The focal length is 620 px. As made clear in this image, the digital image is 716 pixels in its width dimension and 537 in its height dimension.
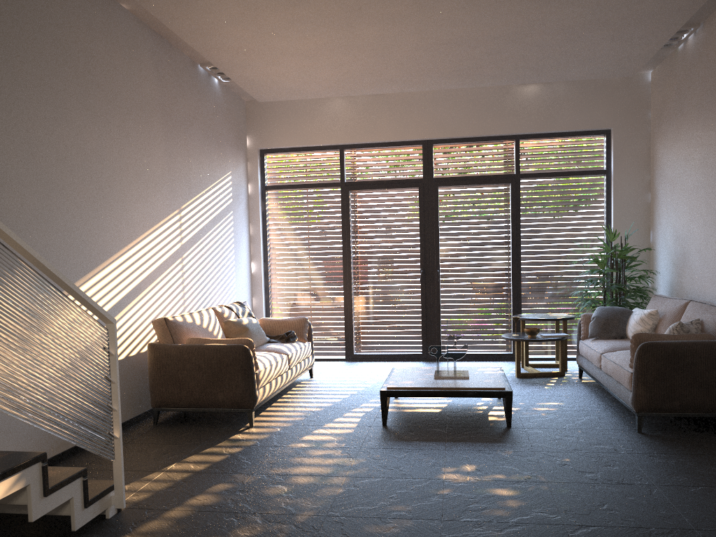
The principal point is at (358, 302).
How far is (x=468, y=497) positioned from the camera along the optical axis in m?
3.45

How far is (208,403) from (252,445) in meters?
0.74

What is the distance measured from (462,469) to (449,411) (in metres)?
1.54

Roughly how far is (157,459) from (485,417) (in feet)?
8.65

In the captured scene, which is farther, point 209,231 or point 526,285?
point 526,285

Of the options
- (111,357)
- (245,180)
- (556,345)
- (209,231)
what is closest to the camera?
(111,357)

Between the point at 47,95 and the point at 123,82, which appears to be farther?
the point at 123,82

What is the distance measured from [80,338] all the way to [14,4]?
2.42 m

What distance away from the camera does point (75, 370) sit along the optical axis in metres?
2.93

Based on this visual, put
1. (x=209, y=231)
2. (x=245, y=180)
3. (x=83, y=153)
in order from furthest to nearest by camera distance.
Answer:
(x=245, y=180) → (x=209, y=231) → (x=83, y=153)

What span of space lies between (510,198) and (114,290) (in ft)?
16.7

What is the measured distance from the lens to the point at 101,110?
4.88 metres

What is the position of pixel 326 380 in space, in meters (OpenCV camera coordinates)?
(-0.35, 0.89, 7.05)

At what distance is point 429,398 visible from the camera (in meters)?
5.97

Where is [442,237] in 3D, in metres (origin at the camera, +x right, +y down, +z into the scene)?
(1.12, -0.86, 8.21)

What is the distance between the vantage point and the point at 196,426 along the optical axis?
5.17 metres

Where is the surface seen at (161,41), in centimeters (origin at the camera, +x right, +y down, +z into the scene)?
(-188, -250, 593)

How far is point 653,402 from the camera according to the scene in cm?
456

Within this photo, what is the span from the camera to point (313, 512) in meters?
3.30

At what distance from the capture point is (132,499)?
11.7 ft

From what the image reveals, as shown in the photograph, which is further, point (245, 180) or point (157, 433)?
point (245, 180)

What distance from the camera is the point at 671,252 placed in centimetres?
692

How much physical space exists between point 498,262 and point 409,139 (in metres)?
1.98
